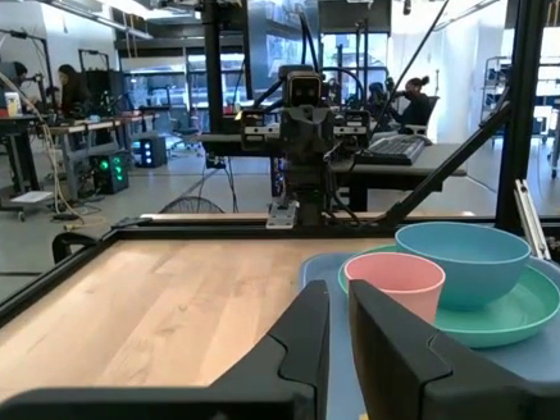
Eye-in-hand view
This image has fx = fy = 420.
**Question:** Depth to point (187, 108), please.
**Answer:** The distance from the camera to point (187, 108) is 504.6 centimeters.

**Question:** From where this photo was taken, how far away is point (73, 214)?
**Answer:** The distance from the camera to point (73, 214) is 364.6 centimeters.

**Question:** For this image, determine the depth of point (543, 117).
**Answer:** Along the camera's viewing axis, point (543, 117) is 439.5 centimeters out.

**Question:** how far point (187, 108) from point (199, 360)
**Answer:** The vector from point (187, 108) to point (199, 360) has a length of 493.3 centimeters.

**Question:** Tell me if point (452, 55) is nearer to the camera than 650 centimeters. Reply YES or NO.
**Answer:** YES

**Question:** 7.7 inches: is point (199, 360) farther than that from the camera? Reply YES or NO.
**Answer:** YES

